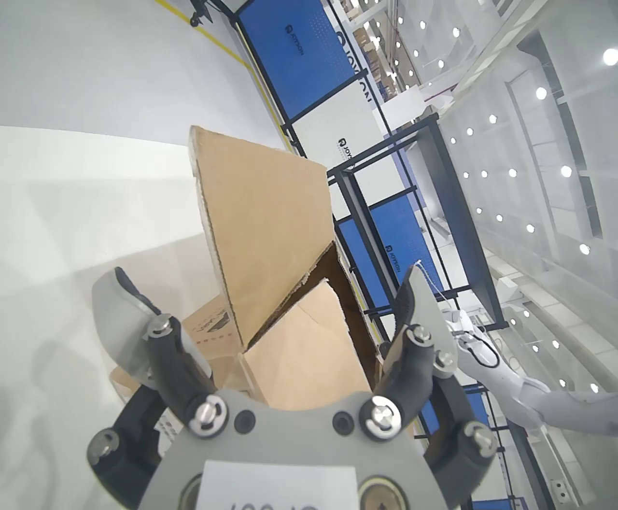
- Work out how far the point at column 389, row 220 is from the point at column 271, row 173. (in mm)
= 2945
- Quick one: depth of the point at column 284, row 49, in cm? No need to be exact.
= 263
